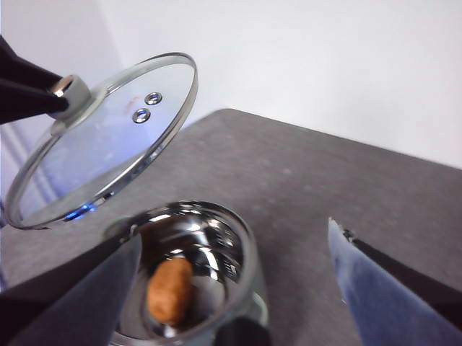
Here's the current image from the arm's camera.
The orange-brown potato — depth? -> 437 mm
